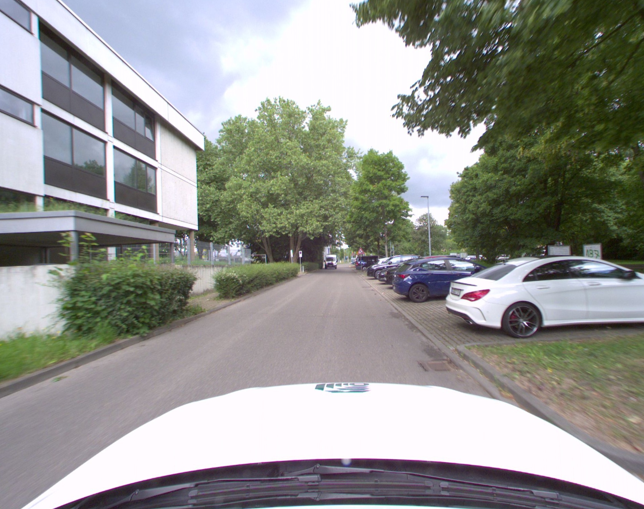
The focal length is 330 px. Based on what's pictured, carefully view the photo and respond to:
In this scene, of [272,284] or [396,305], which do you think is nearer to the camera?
[396,305]

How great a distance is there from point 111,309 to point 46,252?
6.03 metres

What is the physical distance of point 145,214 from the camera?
1636 cm

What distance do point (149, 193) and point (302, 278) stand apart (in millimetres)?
14389

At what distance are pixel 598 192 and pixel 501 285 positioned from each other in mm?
26634

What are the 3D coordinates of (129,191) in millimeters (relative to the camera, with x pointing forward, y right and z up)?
(15582, -8724, 2822)

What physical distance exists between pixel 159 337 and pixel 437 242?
4950cm

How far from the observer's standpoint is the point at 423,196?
25.5 m

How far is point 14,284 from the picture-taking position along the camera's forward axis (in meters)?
6.55

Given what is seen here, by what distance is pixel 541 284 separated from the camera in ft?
19.0

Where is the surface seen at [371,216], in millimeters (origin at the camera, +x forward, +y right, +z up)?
(27725, 4217, 3127)

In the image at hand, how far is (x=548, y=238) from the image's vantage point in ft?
73.2

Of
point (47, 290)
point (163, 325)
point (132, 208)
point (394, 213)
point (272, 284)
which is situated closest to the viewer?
point (47, 290)

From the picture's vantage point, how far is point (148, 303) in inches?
283

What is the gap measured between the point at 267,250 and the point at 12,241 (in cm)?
3956

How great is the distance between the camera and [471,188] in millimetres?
28638

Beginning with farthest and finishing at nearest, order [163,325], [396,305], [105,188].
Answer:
[105,188] → [396,305] → [163,325]

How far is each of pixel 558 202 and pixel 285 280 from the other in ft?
67.1

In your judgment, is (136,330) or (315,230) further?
(315,230)

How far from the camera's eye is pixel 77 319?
6.31 meters

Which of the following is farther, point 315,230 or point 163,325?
point 315,230

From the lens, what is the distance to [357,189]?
1142 inches

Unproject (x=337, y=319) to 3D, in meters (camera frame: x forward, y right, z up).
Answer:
(8.52, 0.42, -1.67)
